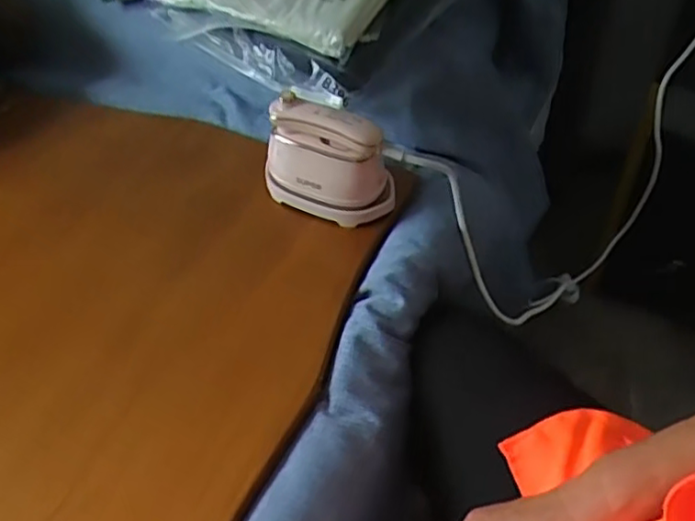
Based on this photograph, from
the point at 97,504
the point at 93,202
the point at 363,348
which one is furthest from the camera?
the point at 93,202

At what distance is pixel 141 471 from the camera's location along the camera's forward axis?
0.56 meters

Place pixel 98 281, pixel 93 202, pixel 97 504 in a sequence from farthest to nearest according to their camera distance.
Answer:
pixel 93 202 → pixel 98 281 → pixel 97 504

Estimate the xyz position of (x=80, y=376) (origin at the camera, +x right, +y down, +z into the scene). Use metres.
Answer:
(-0.253, 0.110, 0.623)

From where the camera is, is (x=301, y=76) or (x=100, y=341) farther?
(x=301, y=76)

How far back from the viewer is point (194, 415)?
23.25 inches

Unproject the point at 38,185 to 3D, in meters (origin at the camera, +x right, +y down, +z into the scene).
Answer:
(-0.378, -0.091, 0.803)

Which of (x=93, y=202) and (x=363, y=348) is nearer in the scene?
(x=363, y=348)

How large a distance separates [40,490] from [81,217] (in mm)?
319

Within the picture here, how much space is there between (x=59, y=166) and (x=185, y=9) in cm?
27.8

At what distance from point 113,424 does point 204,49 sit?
0.54 meters

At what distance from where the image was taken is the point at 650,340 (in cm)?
121.0

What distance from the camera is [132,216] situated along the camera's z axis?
0.74m

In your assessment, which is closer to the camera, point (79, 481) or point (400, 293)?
point (79, 481)

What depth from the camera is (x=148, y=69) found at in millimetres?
984

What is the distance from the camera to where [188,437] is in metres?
0.58

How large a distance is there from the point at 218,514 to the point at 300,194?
0.35 metres

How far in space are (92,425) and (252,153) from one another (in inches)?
14.76

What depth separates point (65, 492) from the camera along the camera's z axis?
55.5 centimetres

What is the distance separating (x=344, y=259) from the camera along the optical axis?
2.296 feet

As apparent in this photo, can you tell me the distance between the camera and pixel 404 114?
0.77 meters

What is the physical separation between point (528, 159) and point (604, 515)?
0.64m

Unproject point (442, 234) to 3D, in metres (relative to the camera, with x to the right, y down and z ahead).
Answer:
(0.100, -0.028, 0.695)
